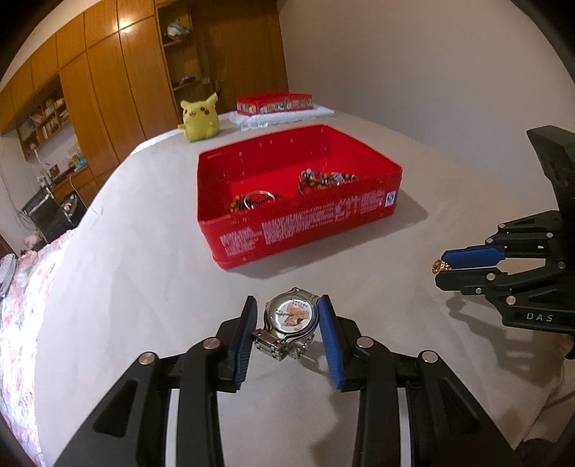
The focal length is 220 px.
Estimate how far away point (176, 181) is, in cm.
43.3
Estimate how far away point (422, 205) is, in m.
0.288
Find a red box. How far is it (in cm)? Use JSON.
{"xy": [270, 162], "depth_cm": 40.2}
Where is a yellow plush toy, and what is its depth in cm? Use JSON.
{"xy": [200, 117], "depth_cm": 58.1}
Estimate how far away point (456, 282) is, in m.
0.128
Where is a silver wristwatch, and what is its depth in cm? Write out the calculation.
Pixel: (290, 315)
Edge pixels: (264, 312), (313, 335)
Apparent size = √((313 - 264)² + (335 - 312)²) = 54 px
Actual size ≈ 2.9 cm
Depth = focal length × actual size / apparent size = 220 × 2.9 / 54 = 11.8 cm
